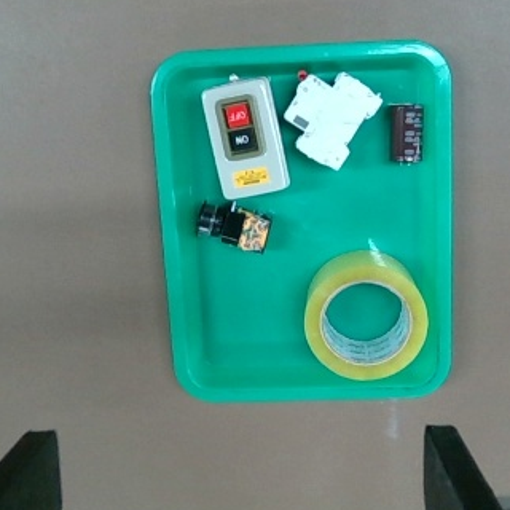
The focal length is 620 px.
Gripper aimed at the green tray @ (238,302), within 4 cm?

No

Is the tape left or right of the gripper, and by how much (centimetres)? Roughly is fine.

8 to the right

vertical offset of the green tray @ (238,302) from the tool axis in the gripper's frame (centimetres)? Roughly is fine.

7 down

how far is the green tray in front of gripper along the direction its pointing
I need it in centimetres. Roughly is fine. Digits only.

44

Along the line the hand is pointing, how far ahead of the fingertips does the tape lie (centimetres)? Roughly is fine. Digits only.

40

